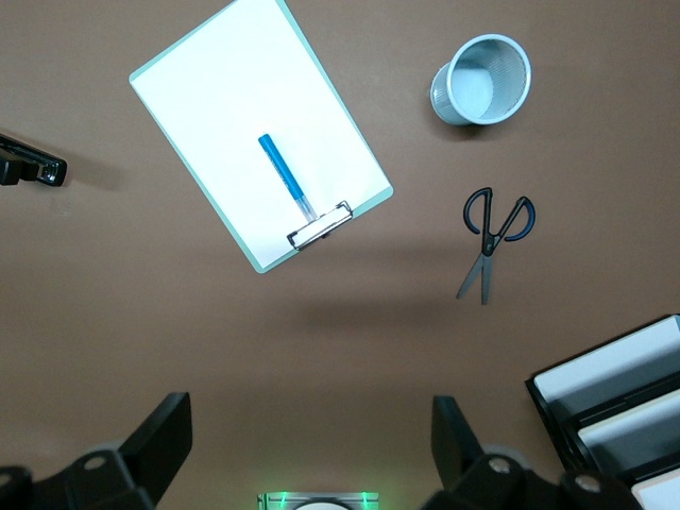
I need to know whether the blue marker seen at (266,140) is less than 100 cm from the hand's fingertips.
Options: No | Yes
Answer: Yes
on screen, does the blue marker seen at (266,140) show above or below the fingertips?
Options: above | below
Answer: above
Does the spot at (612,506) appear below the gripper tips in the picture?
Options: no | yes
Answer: yes
